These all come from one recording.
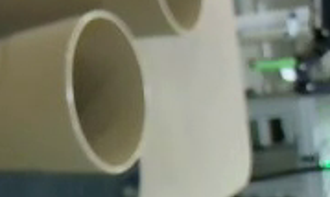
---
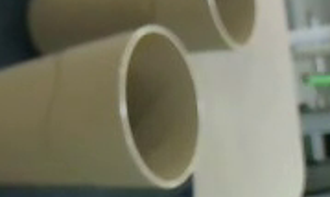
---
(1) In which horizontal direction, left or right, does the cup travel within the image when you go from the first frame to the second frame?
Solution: Right.
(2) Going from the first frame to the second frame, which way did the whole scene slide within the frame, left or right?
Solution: Right.
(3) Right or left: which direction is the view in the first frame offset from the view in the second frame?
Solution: Right.
